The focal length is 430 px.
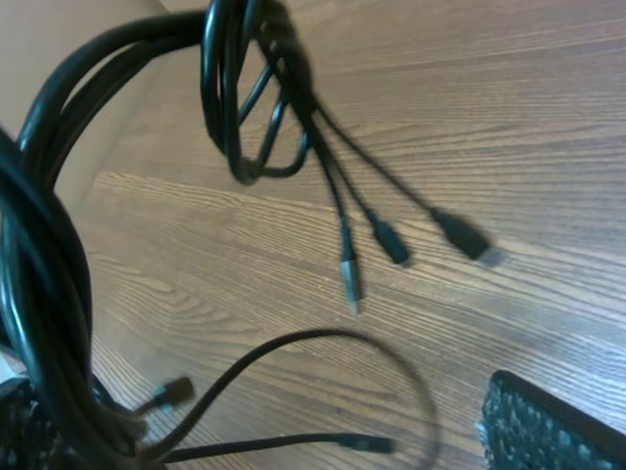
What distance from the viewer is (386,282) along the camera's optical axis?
437mm

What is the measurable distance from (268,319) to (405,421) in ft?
0.618

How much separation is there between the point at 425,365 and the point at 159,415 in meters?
0.332

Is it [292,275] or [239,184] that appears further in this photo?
[239,184]

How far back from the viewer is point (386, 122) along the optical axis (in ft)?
1.757

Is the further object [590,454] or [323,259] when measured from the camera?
[323,259]

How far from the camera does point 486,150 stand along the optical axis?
44.5 centimetres

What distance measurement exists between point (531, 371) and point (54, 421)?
342 millimetres

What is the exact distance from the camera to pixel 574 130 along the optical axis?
15.99 inches

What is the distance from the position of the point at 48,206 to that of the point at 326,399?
0.378m

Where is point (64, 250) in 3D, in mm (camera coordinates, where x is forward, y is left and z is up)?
(81, 49, -3)

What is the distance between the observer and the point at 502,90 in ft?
1.531

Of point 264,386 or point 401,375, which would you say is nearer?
point 401,375

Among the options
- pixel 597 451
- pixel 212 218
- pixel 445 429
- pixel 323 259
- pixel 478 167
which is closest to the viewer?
pixel 597 451

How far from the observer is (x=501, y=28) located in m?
0.506

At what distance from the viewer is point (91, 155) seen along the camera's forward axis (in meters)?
0.936

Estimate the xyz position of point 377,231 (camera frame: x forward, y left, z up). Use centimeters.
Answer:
(46.8, -6.7, 0.4)

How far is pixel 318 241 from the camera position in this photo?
507 millimetres

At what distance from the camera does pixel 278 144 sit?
62.9cm

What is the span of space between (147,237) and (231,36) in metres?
0.646

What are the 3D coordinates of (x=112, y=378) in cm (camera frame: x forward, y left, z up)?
(59.4, 28.4, -20.4)

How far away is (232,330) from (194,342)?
0.209 feet

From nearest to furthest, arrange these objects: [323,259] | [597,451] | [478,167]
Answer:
[597,451] < [478,167] < [323,259]
